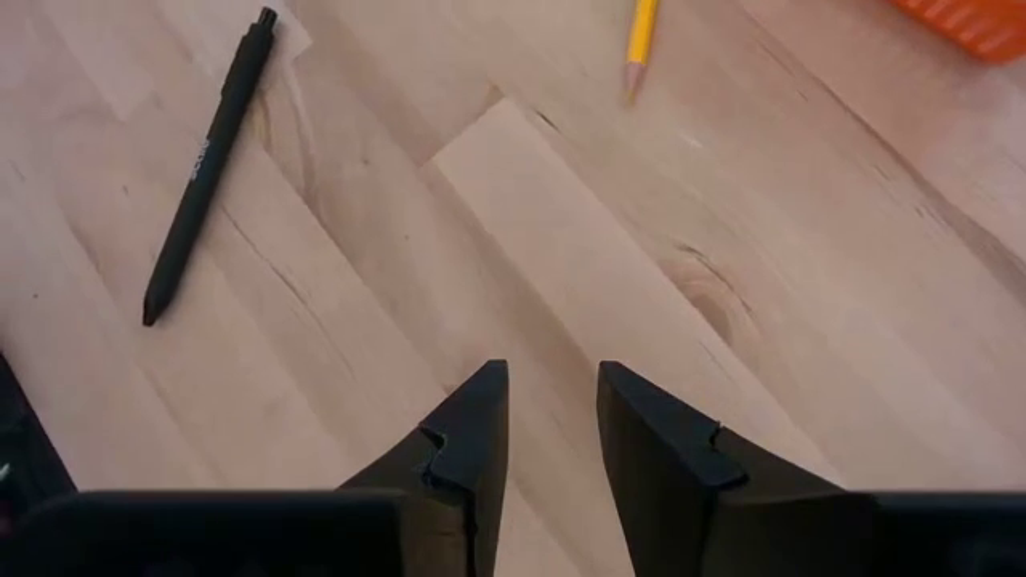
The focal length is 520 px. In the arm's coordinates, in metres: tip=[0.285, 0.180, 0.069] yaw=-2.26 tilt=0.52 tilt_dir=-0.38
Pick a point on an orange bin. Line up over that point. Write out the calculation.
Orange bin: at (985, 31)
Going straight down, the gripper lands at: (578, 373)
Offset right in the image ≈ 0.138 m
Offset up in the image ≈ 0.115 m
Image right, in the arm's axes = (cos(yaw), sin(yaw)) = (cos(-2.26), sin(-2.26)) = (-0.636, -0.772)
Image up, in the arm's axes = (-sin(yaw), cos(yaw)) = (0.772, -0.636)
Move = offset right × image right + offset up × image up = 0.138 × (-0.636, -0.772) + 0.115 × (0.772, -0.636) = (0.001, -0.180) m
Goal = tip + move = (0.285, 0.180) + (0.001, -0.180) = (0.286, 0.000) m
Length of the move = √(0.001² + (-0.180)²) = 0.180 m
Lined up already (within 0.02 m)? 0.180 ≥ 0.02, so no
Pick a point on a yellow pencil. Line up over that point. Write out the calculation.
Yellow pencil: at (638, 47)
Going straight down, the gripper lands at: (578, 373)
Offset right in the image ≈ 0.026 m
Offset up in the image ≈ 0.125 m
Image right, in the arm's axes = (cos(yaw), sin(yaw)) = (cos(-2.26), sin(-2.26)) = (-0.636, -0.772)
Image up, in the arm's axes = (-sin(yaw), cos(yaw)) = (0.772, -0.636)
Move = offset right × image right + offset up × image up = 0.026 × (-0.636, -0.772) + 0.125 × (0.772, -0.636) = (0.080, -0.100) m
Goal = tip + move = (0.285, 0.180) + (0.080, -0.100) = (0.365, 0.080) m
Length of the move = √(0.080² + (-0.100)²) = 0.128 m
Lined up already (within 0.02 m)? 0.128 ≥ 0.02, so no
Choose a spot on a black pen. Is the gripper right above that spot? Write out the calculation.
Black pen: at (258, 40)
Going straight down, the gripper lands at: (578, 373)
Offset right in the image ≈ -0.135 m
Offset up in the image ≈ 0.142 m
Image right, in the arm's axes = (cos(yaw), sin(yaw)) = (cos(-2.26), sin(-2.26)) = (-0.636, -0.772)
Image up, in the arm's axes = (-sin(yaw), cos(yaw)) = (0.772, -0.636)
Move = offset right × image right + offset up × image up = -0.135 × (-0.636, -0.772) + 0.142 × (0.772, -0.636) = (0.195, 0.014) m
Goal = tip + move = (0.285, 0.180) + (0.195, 0.014) = (0.480, 0.194) m
Length of the move = √(0.195² + 0.014²) = 0.196 m
Lined up (within 0.02 m)? 0.196 ≥ 0.02, so no
